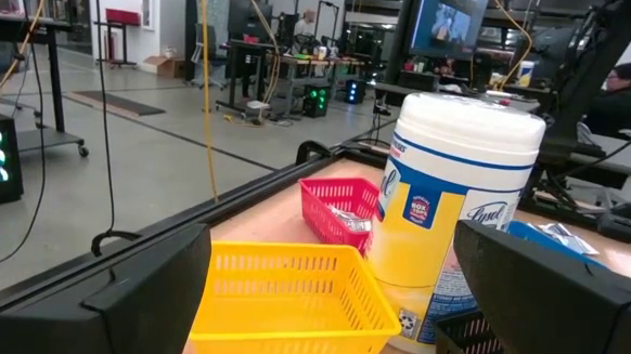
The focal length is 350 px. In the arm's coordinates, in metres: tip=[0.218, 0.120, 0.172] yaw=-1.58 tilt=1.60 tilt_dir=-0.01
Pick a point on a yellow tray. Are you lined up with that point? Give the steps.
Yellow tray: pixel (296, 309)
Spot straight below the gripper: below the image
Gap right in the image ≈ 0.011 m
Gap up in the image ≈ 0.177 m
Image right, in the arm's axes = (cos(yaw), sin(yaw)) = (cos(-1.58), sin(-1.58)) = (-0.009, -1.000)
Image up, in the arm's axes = (-sin(yaw), cos(yaw)) = (1.000, -0.009)
Move = gap right × image right + gap up × image up = 0.011 × (-0.009, -1.000) + 0.177 × (1.000, -0.009) = (0.177, -0.013) m
Target = tip + move = (0.218, 0.120) + (0.177, -0.013) = (0.395, 0.107) m
Distance to move = √(0.177² + (-0.013)²) = 0.177 m
Lined up (within 0.02 m)? 0.177 ≥ 0.02, so no
